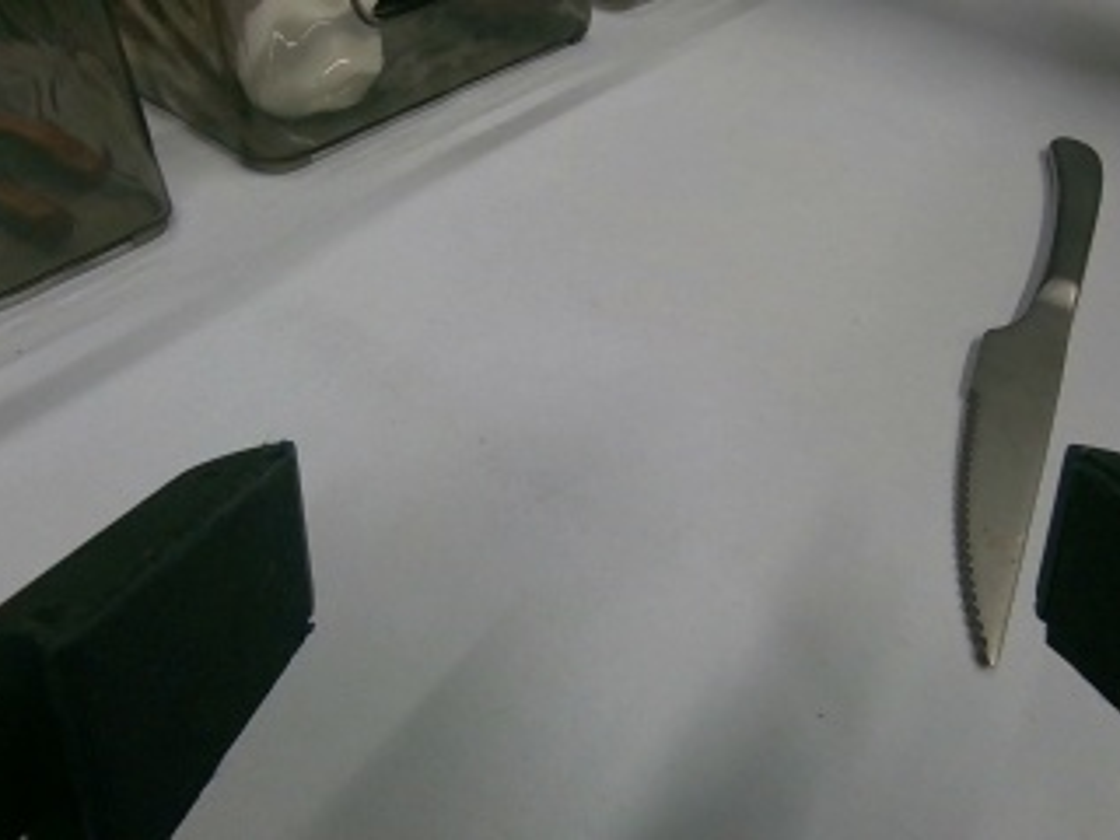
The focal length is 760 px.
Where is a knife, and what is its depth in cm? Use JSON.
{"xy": [1020, 351], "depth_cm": 19.6}
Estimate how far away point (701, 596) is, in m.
0.14
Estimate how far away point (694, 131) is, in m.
0.25
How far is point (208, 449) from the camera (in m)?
0.14
